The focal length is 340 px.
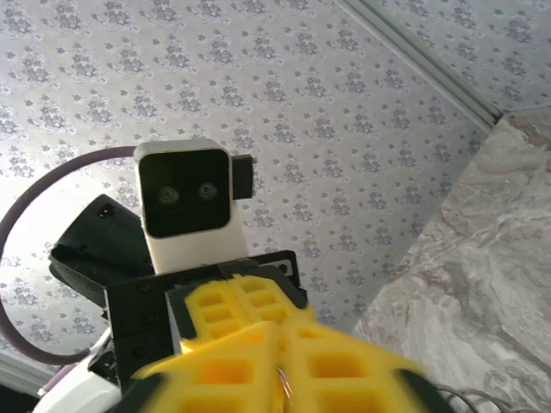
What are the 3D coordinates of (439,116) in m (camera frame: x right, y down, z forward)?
(0.365, -0.203, 0.750)

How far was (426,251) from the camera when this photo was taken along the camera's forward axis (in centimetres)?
67.0

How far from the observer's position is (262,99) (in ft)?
2.264

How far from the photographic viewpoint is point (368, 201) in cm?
76.0

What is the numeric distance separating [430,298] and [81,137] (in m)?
0.721

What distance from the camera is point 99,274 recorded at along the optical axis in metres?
0.213

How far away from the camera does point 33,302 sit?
68.9 centimetres

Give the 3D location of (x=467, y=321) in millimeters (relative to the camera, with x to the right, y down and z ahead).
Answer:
(288, 173, 504)

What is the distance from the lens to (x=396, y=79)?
0.722 meters

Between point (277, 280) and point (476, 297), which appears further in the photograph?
point (476, 297)

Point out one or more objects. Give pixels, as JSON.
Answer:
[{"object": "wire", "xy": [284, 390]}]

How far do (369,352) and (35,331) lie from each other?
2.796 feet

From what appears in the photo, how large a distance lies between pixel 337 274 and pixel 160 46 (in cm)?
61.0

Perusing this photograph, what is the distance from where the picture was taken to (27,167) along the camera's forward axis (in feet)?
2.119

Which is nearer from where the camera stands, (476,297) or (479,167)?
(476,297)

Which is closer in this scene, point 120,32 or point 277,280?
point 277,280

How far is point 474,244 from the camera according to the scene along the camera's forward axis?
57.3 centimetres

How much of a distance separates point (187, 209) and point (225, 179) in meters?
0.023
